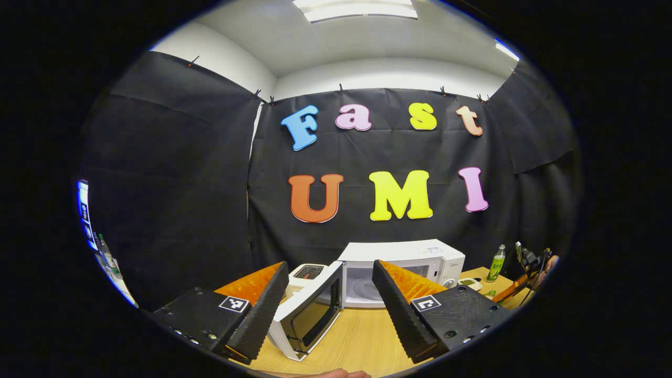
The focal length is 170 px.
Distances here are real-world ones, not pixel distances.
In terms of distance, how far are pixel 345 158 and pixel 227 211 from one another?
0.79m

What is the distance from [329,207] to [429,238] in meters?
0.59

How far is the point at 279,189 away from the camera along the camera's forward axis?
38.85 inches

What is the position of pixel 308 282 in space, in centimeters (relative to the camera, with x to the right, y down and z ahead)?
(-8.3, 33.2, 46.0)

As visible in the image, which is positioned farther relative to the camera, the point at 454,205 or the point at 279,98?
the point at 279,98

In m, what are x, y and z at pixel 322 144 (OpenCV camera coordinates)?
(-0.081, -0.335, 1.014)

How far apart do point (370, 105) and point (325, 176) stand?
0.65m

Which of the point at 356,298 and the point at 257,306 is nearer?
the point at 257,306

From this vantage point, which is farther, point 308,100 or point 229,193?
point 308,100

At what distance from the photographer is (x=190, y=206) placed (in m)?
0.64

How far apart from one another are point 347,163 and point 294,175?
33.0cm

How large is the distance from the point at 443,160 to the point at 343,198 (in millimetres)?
654

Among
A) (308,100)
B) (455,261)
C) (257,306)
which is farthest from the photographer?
(308,100)

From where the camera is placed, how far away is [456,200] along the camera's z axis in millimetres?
771

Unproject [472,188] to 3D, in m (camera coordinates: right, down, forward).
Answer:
(0.817, -0.020, 0.751)

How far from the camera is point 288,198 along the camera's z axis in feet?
3.19

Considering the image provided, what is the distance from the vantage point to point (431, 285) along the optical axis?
8.5 cm

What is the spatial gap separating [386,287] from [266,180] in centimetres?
101.9

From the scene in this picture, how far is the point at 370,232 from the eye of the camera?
2.863 ft

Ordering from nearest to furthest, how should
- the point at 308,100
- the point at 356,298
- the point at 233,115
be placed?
the point at 356,298
the point at 233,115
the point at 308,100

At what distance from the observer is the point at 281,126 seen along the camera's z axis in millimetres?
1081

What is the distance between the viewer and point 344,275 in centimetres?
47.4

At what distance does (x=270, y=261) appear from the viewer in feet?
2.98
